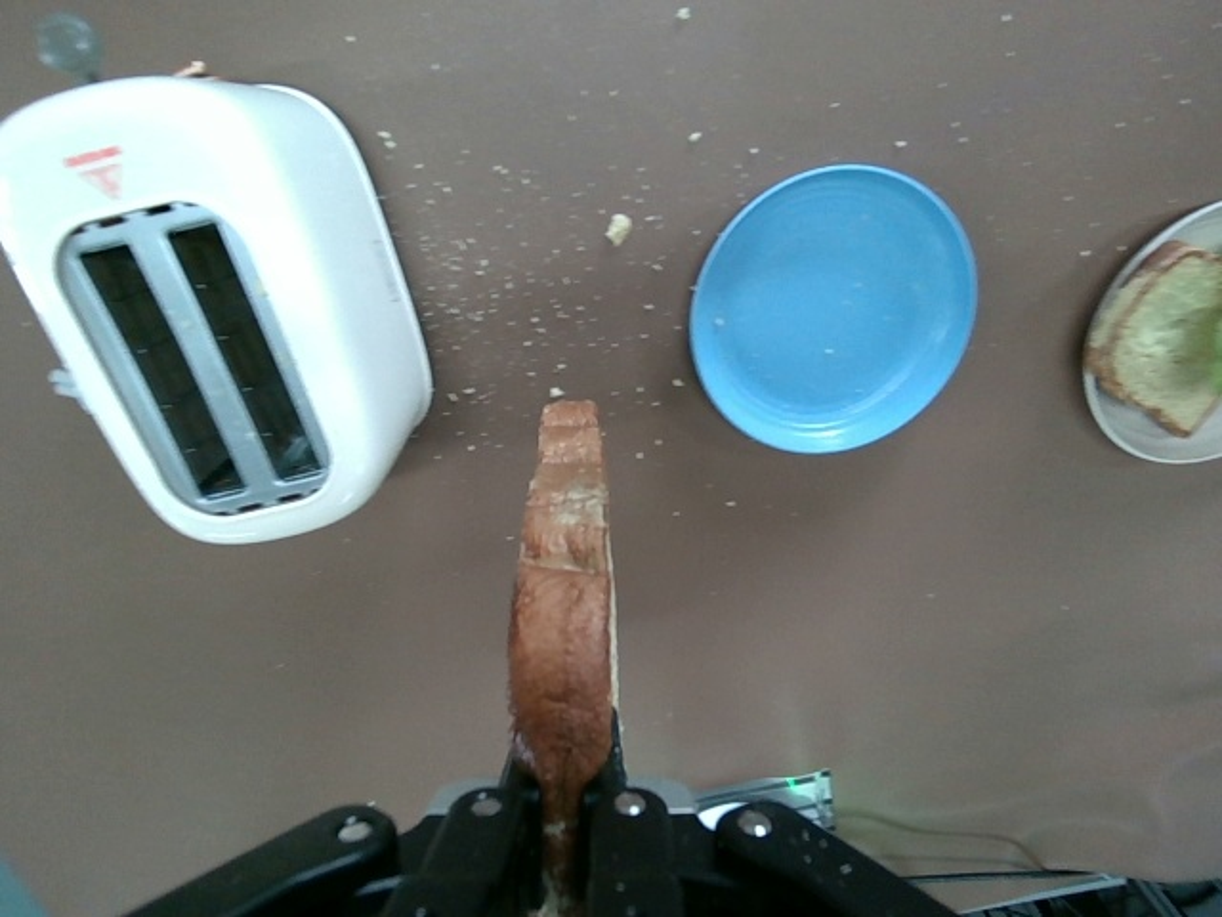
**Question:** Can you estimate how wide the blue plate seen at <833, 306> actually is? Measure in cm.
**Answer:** Approximately 19.6 cm.

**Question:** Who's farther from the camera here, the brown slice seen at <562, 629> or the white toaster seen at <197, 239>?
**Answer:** The white toaster is further.

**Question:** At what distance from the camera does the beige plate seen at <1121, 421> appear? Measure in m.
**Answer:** Estimated at 0.562 m.

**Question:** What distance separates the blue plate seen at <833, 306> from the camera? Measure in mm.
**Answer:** About 518 mm.

